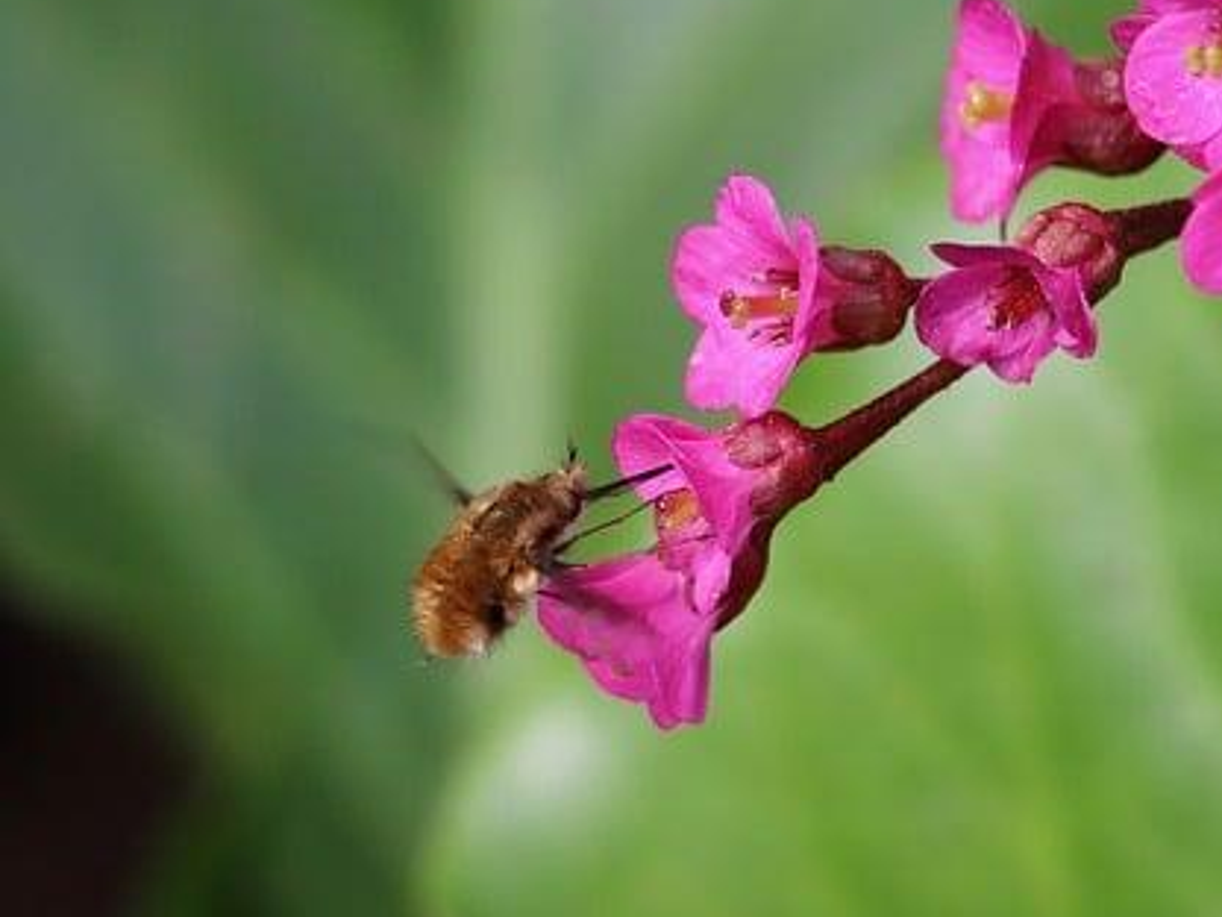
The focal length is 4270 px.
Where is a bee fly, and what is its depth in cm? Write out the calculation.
Position in the image: (497, 554)
Edges: (418, 642), (583, 468)
Apparent size = sqrt((583 - 418)^2 + (642 - 468)^2) = 240 px
True size ≈ 1.2 cm
Distance from the camera = focal length * true size / apparent size = 4270 * 1.2 / 240 = 21.4 cm
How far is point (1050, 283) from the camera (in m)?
0.179
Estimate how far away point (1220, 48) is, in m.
0.180
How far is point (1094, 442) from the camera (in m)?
0.275
